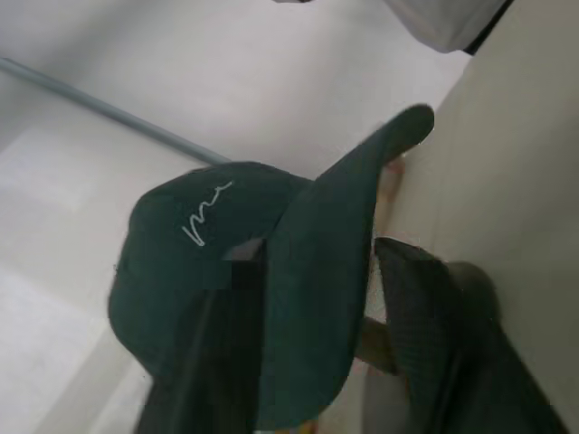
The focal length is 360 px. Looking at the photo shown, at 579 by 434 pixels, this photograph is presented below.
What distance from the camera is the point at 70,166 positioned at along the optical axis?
2.814 feet

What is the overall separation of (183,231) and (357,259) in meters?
0.11

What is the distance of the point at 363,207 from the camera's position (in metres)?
0.11

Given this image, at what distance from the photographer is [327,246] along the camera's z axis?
0.388ft

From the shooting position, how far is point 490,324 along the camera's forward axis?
7.3 cm

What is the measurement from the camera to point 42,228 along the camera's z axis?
2.661ft

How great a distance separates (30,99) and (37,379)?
2.210ft

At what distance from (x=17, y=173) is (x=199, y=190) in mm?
877

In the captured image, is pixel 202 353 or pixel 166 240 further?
pixel 166 240

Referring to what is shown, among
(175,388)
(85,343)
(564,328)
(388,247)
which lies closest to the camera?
(175,388)

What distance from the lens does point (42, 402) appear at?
2.287ft

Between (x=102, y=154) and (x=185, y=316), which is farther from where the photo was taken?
(x=102, y=154)

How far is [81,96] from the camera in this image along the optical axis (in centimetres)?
91.4

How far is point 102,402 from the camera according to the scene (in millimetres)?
703

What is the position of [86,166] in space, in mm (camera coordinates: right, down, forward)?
(-493, -128, 860)

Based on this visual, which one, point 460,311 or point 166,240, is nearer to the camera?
point 460,311

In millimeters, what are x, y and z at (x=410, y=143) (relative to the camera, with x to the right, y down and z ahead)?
(45, -28, 133)

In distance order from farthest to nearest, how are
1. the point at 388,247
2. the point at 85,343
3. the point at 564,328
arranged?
the point at 85,343
the point at 564,328
the point at 388,247

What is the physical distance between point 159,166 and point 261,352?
0.86m

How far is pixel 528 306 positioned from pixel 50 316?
2.832 feet

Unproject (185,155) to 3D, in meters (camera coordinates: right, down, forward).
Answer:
(-0.258, -0.159, 0.883)

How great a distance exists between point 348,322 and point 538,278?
0.14 meters

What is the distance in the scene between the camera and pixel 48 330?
0.74m
